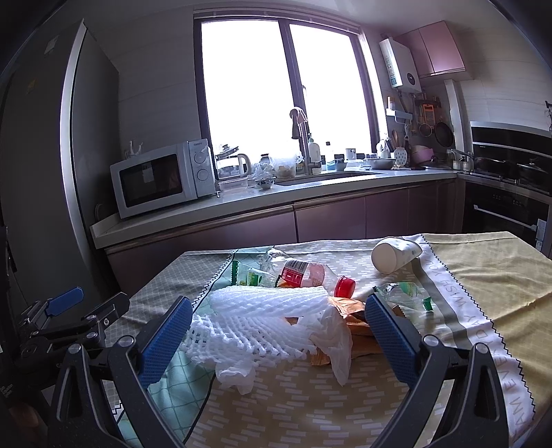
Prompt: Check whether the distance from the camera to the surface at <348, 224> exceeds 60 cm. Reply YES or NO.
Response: YES

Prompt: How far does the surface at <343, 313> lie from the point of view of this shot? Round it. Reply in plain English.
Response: From the viewpoint of this photo, the surface at <343, 313> is 17 cm away.

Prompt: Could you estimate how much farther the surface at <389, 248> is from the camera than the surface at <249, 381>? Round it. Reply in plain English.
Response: The additional distance from the camera to the surface at <389, 248>, beyond the surface at <249, 381>, is 16 cm.

